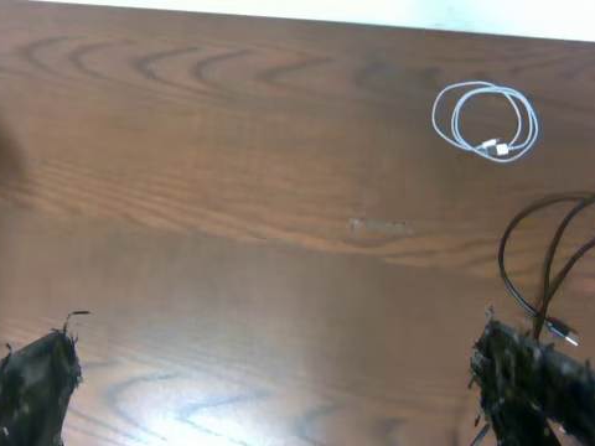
- Which would the camera see as farther away: point 562,372 or point 357,393?
[A] point 357,393 [B] point 562,372
- A
- What's the depth of point 524,138 in this frame?
[A] 94 cm [B] 56 cm
- B
- For point 353,264 and point 45,22, which is farther from the camera?
[A] point 45,22 [B] point 353,264
- A
- If you measured straight from point 45,22 to point 357,393 with a ruler, what would you get?
[A] 27 cm [B] 44 cm [C] 73 cm
- C
